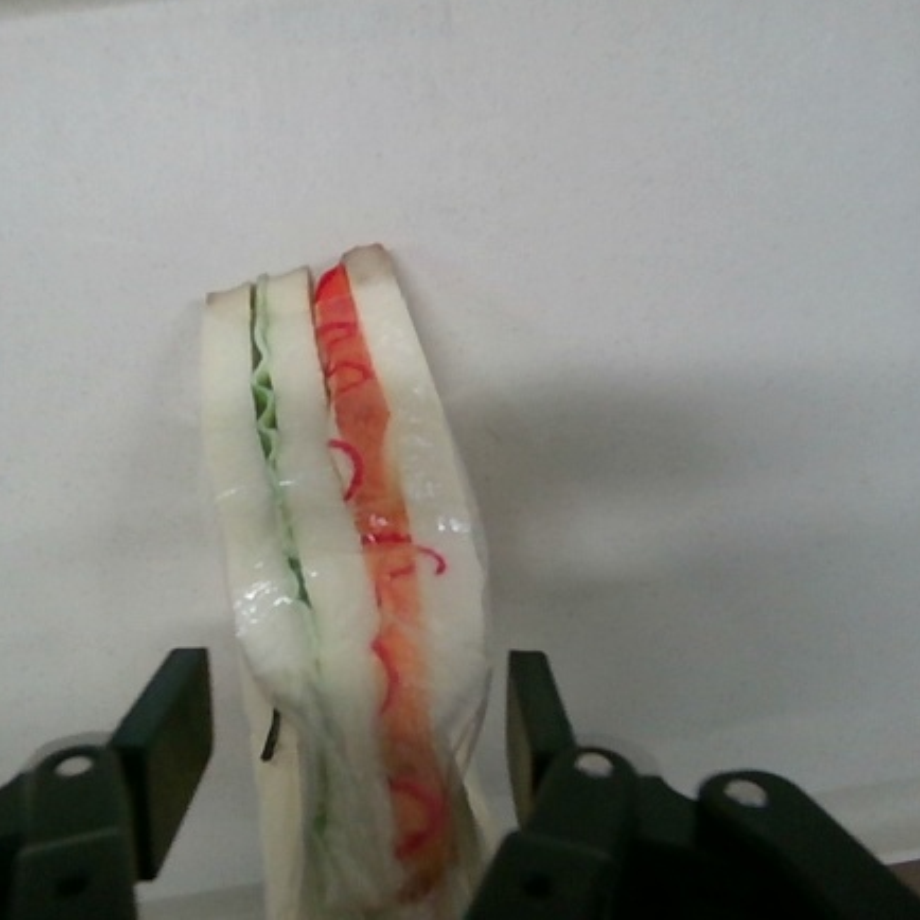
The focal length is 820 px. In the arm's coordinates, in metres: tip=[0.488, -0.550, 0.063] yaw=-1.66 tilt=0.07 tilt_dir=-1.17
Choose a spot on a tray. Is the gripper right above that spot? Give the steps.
Tray: at (702, 168)
Spot straight below the gripper: (362, 685)
Offset right in the picture ≈ 0.089 m
Offset up in the picture ≈ 0.109 m
Picture right, in the arm's axes = (cos(yaw), sin(yaw)) = (cos(-1.66), sin(-1.66)) = (-0.089, -0.996)
Picture up, in the arm's axes = (-sin(yaw), cos(yaw)) = (0.996, -0.089)
Move = offset right × picture right + offset up × picture up = 0.089 × (-0.089, -0.996) + 0.109 × (0.996, -0.089) = (0.101, -0.098) m
Target = tip + move = (0.488, -0.550) + (0.101, -0.098) = (0.589, -0.648) m
Length of the move = √(0.101² + (-0.098)²) = 0.141 m
Lined up (within 0.02 m)? 0.141 ≥ 0.02, so no
